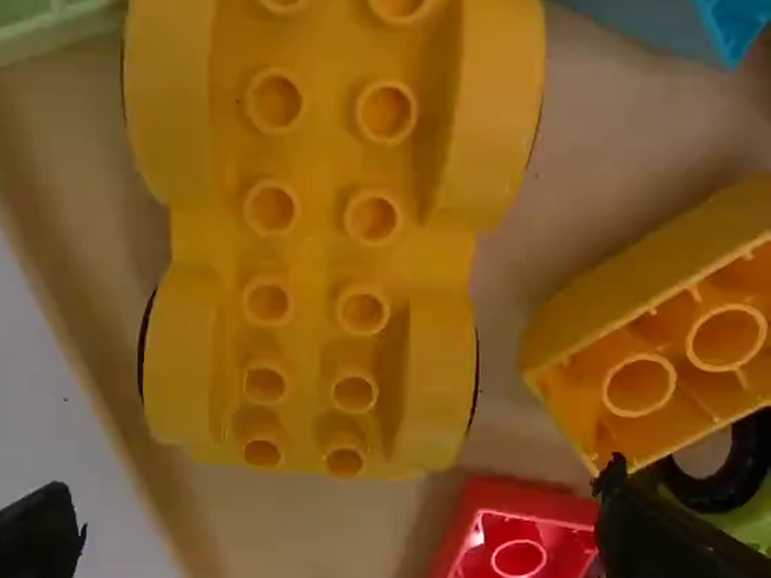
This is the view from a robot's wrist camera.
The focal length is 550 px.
Of the orange-yellow block at <648, 354> or the red block at <517, 552>, which one would someone be wrong to call the one on the right in this photo?
the red block
Should the camera pan left to bring the orange-yellow block at <648, 354> to the centre of the shot?
no
If the gripper moved sideways into the red block at <517, 552>, which side of the gripper, right or left, would trail behind the contact, as the camera sees it?
left
